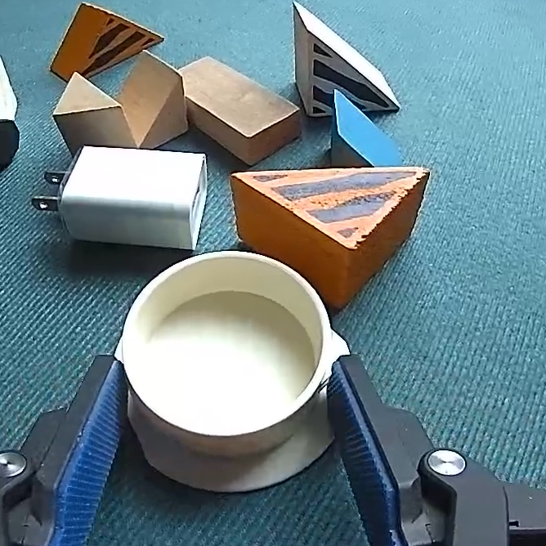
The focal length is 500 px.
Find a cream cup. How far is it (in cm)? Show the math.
Location: (225, 364)
Endpoints: (116, 351), (323, 390)
Size in the image = √((323 − 116)² + (390 − 351)²) = 211 px
Actual size ≈ 4.9 cm
Depth = focal length × actual size ÷ size in the image = 500 × 4.9 ÷ 211 = 11.6 cm
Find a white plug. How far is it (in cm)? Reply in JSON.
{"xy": [139, 197], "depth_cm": 15.2}
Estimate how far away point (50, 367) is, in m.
0.139
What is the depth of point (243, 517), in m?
0.109
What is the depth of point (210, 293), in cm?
13.8
